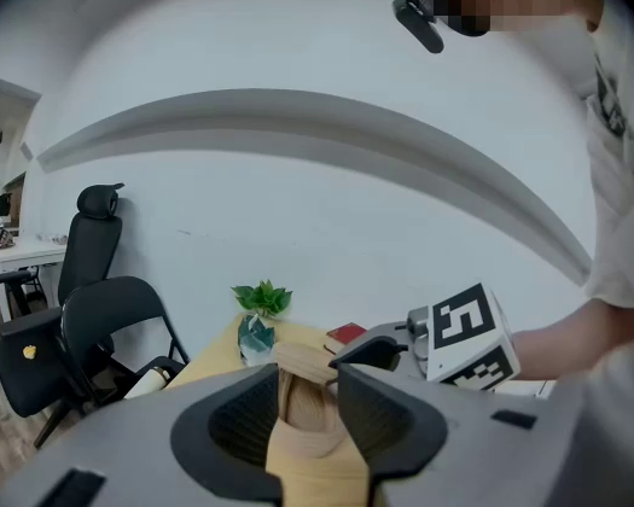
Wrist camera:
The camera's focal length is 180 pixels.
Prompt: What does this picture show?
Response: A wide-angle view from a gripper shows its black jaws around a light wooden object over a table, with a potted plant, black chairs, a white wall and a person holding another device with black-and-white markers.

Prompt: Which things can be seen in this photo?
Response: Black gripper jaws, a light wooden object, a green potted plant, a red item, black chairs, a white desk, a marker cube and part of a person are in view.

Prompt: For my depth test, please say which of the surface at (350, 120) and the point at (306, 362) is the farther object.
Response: The surface at (350, 120) is further away.

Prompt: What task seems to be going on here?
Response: Gripping a wooden object

